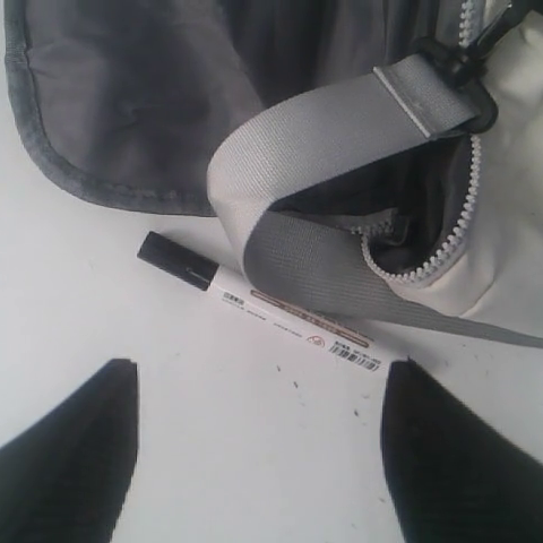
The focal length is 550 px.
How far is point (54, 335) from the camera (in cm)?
24.1
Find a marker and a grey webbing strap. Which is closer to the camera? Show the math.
Marker: at (313, 328), depth ≈ 24.8 cm
Grey webbing strap: at (336, 129), depth ≈ 20.5 cm
Comparison: 20.5 < 24.8
Closer: grey webbing strap
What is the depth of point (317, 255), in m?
0.25
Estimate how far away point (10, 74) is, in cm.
24.0
